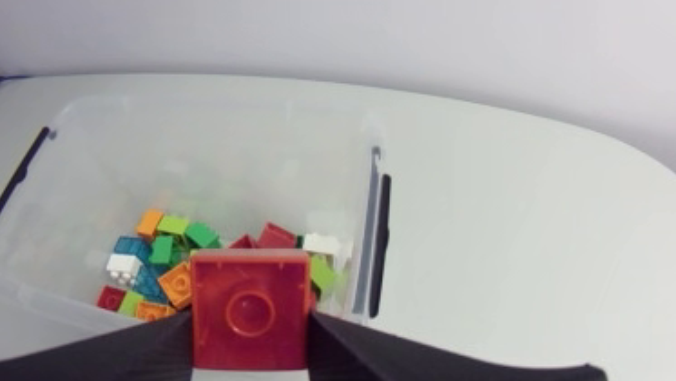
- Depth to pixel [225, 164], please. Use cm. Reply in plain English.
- Pixel [225, 164] lies at roughly 34.4 centimetres from the camera.
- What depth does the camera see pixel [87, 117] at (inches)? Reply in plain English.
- The camera is separated from pixel [87, 117] by 12.4 inches.
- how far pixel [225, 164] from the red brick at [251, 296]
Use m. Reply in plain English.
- Straight-line distance, pixel [225, 164] to the red brick at [251, 296]: 0.256 metres.
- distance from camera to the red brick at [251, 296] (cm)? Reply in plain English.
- The red brick at [251, 296] is at a depth of 10.5 centimetres.
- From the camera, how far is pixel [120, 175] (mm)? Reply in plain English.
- From where the picture was taken, pixel [120, 175] is about 370 millimetres away.
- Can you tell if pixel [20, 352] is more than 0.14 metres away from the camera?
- yes
